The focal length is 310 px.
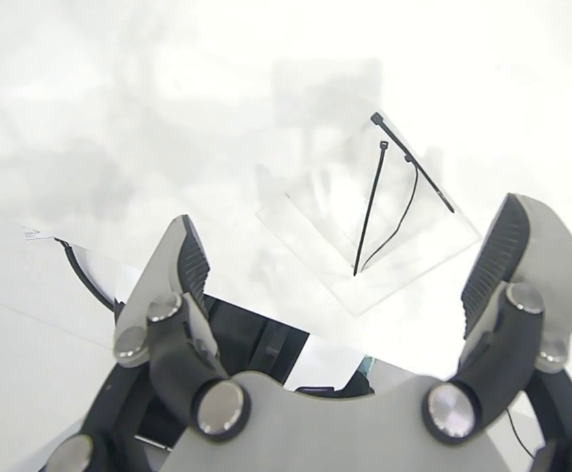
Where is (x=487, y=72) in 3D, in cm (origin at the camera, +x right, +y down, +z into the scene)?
(11.5, -9.4, 14.5)

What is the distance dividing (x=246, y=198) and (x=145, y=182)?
76 millimetres

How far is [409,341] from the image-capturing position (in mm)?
250

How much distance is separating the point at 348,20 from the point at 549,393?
0.184 metres

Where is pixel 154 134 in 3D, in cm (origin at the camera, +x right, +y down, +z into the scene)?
(-8.9, -7.3, 22.2)

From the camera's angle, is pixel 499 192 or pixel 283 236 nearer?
pixel 499 192

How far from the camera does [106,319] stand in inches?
52.27

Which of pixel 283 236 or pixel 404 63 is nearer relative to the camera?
pixel 404 63

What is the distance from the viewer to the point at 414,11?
142 mm

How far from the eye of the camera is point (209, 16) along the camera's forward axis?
6.90 inches

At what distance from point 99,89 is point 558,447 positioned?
27.8 cm

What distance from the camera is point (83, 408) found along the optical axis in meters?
1.625

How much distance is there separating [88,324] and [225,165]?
1.377 meters

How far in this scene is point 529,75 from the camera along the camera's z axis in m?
0.140

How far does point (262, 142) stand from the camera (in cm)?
20.3

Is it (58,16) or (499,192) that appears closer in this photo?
(499,192)

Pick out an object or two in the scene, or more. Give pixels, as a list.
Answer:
- clear sheet [316,239]

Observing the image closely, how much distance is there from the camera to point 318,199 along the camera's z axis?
0.695 feet
